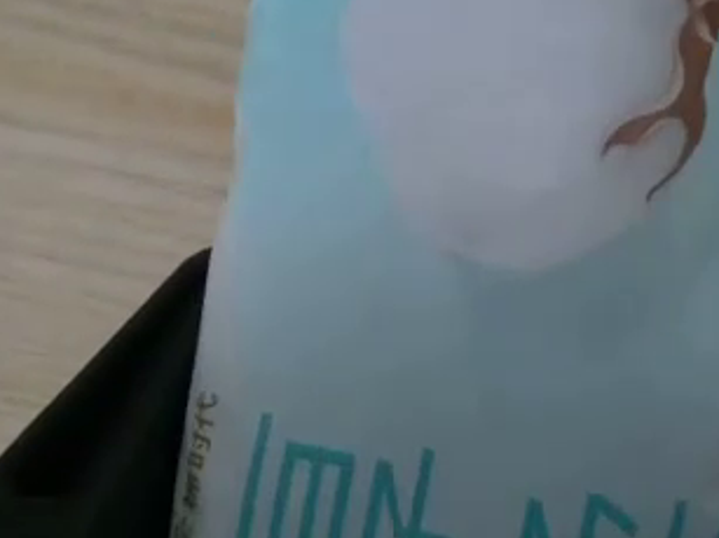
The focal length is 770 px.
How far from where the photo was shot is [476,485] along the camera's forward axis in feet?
0.25

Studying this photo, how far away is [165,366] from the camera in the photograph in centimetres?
9.4

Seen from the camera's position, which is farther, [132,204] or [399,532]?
[132,204]

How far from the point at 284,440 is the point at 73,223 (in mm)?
106

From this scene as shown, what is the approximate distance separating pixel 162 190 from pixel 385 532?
0.357ft

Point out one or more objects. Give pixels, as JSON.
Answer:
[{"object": "pack", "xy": [574, 235]}]

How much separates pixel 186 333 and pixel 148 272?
7.2 centimetres

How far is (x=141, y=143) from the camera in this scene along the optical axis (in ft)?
0.56

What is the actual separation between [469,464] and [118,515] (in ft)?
0.12

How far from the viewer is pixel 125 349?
0.311ft

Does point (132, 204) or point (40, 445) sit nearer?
point (40, 445)

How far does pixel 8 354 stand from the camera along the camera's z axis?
0.17 meters

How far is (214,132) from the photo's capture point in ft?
0.55

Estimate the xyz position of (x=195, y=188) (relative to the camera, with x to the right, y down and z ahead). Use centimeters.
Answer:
(-3.3, -1.6, 16.7)

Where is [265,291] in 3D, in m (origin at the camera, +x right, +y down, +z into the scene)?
(-0.010, 0.003, 0.084)

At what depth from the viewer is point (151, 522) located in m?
0.09

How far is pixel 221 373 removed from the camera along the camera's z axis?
85 millimetres
